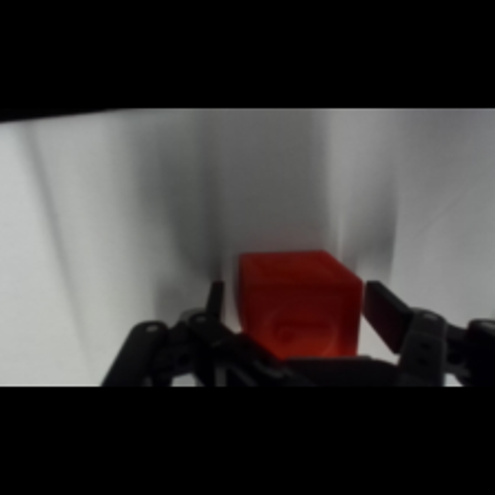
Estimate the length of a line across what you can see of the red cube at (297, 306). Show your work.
True size: about 5.8 cm
Endpoints: (239, 306), (361, 306)
Apparent size = 361 - 239 = 122 px
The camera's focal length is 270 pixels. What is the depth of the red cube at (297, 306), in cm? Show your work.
Depth = focal length * true size / apparent size = 270 * 5.8 / 122 = 12.8 cm
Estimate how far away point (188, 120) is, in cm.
14.6
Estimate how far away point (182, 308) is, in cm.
17.3
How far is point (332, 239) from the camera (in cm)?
16.6
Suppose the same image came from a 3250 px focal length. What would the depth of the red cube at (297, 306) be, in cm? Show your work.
Depth = focal length * true size / apparent size = 3250 * 5.8 / 122 = 154.5 cm
